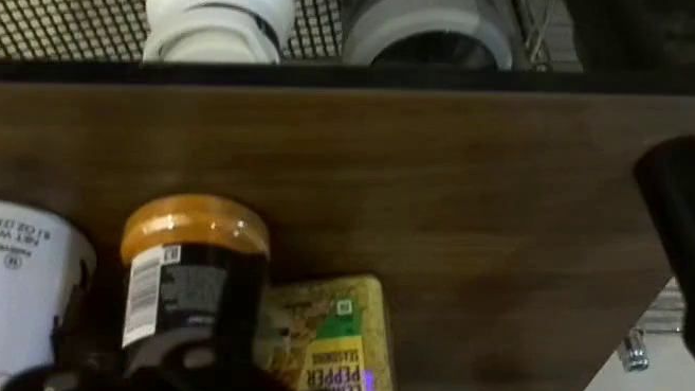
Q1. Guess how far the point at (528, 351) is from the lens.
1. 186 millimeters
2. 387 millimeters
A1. 2. 387 millimeters

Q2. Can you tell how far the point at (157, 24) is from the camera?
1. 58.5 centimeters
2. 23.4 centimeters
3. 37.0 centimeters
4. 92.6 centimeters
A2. 3. 37.0 centimeters

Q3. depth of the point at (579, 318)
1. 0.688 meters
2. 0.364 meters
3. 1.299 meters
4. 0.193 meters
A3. 2. 0.364 meters

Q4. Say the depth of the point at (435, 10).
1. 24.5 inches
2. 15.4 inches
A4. 2. 15.4 inches

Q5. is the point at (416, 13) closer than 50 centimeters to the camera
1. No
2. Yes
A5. 2. Yes

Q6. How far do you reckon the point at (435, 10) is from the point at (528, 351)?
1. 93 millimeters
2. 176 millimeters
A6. 2. 176 millimeters

